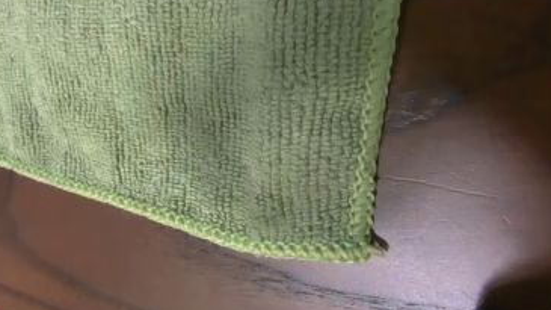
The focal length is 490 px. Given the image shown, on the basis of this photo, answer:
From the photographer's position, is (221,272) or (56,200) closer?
(221,272)

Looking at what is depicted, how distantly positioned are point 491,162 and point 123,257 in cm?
10.5

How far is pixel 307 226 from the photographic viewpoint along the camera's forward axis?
104 mm

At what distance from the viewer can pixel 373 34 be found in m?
0.091

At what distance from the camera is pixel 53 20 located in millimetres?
126

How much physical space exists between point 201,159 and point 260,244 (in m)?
0.026

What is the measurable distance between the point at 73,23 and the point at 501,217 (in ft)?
0.355

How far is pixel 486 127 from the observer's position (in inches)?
3.46

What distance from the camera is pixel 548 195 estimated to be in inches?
3.41

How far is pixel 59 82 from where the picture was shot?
13.1cm

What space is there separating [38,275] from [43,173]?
0.049 m

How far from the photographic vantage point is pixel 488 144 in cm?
8.9

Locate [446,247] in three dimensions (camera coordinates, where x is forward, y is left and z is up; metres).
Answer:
(0.098, -0.033, -0.018)

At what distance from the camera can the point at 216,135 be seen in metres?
0.114

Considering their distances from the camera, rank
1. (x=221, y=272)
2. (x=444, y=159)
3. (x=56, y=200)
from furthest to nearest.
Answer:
(x=56, y=200) → (x=221, y=272) → (x=444, y=159)

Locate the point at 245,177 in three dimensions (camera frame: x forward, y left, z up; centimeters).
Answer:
(11.3, 0.7, -0.5)

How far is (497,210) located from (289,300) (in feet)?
0.172

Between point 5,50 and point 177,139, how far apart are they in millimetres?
66

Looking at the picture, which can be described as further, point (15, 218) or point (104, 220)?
point (15, 218)

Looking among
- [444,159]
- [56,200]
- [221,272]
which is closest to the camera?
[444,159]

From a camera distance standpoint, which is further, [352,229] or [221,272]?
[221,272]

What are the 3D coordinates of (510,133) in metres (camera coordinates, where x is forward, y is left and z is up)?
(0.086, -0.039, 0.004)

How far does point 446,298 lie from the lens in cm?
10.1
